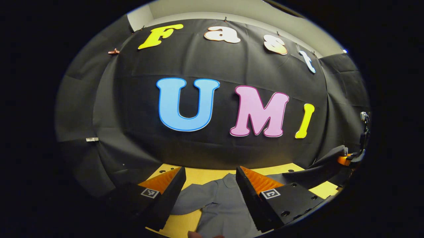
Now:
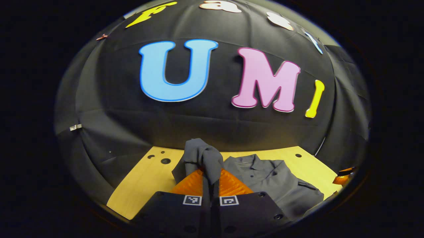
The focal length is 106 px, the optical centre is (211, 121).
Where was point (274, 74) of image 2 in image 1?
[264, 107]
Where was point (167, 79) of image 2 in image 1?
[181, 113]
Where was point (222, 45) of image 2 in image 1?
[223, 83]
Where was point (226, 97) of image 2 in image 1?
[225, 128]
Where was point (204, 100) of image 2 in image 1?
[208, 130]
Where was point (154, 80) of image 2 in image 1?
[170, 113]
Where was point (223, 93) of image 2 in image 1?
[222, 124]
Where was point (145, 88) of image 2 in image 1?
[163, 118]
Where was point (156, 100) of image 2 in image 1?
[171, 129]
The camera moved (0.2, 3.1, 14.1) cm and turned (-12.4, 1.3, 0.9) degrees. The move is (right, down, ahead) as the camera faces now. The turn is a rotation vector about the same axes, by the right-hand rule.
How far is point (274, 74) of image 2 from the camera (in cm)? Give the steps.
Same point in image 1: (264, 107)
Lens distortion: too large to triangulate
Depth by eye ≈ 38.3 cm
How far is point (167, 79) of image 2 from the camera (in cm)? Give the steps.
Same point in image 1: (181, 113)
Lens distortion: too large to triangulate
Depth by eye ≈ 37.6 cm
